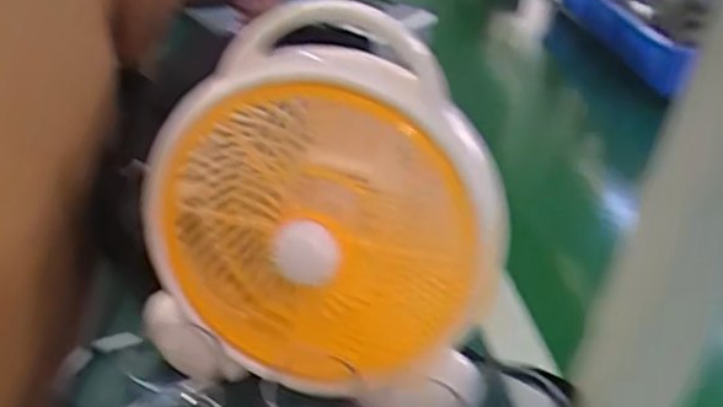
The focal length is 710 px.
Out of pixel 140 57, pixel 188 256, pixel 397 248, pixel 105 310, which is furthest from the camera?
pixel 140 57

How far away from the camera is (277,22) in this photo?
0.387m

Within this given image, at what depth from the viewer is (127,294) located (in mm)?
609

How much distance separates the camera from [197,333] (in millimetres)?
447

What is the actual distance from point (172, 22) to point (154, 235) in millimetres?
798

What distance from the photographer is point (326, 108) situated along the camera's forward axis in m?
0.488

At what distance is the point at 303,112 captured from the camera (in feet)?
1.618

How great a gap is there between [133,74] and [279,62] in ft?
3.155

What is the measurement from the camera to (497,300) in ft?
1.917

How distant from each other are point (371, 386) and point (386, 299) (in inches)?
4.53

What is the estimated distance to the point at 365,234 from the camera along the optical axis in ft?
1.793

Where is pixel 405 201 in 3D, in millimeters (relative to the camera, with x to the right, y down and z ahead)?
(31, -2, 514)

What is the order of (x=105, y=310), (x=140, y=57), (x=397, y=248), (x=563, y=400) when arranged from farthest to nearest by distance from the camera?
(x=140, y=57), (x=105, y=310), (x=397, y=248), (x=563, y=400)

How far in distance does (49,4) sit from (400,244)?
41.3 cm

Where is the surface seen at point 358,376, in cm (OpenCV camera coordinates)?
(-0.2, 10.9, 43.9)

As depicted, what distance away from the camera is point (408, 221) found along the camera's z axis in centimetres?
51.7

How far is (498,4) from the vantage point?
6.806 feet

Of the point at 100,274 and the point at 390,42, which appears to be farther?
the point at 100,274

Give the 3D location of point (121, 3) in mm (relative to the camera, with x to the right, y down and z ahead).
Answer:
(-404, -337, 1178)

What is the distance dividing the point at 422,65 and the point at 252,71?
93mm

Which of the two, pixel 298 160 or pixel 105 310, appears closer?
pixel 298 160

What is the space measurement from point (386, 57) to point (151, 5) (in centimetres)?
86.8

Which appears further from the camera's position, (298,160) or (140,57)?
(140,57)
